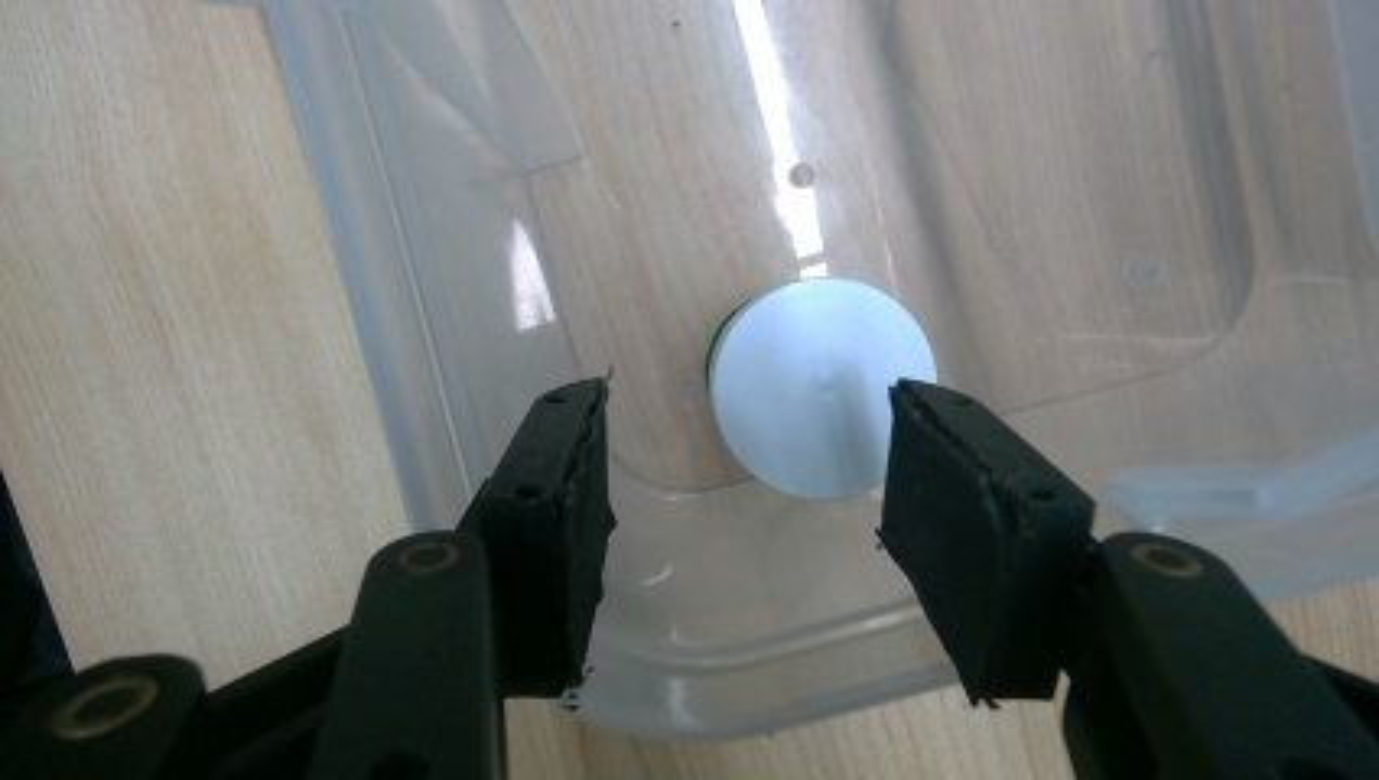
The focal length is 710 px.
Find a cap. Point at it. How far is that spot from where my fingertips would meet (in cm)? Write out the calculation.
Where the fingertips would meet: at (744, 430), depth ~ 11.2 cm
Cap: at (814, 381), depth ~ 11.0 cm
Forward = object depth - fingertip depth = 11.0 - 11.2 = -0.2 cm
Right of the fingertips ~ 1.1 cm
Down from the fingertips ~ -0.8 cm
Straight-line distance = sqrt(forward**2 + right**2 + down**2) = sqrt((-0.2)**2 + 1.1**2 + (-0.8)**2) = 1.4 cm
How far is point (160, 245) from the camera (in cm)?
18.1
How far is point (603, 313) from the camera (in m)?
0.18
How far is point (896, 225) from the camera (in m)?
0.18
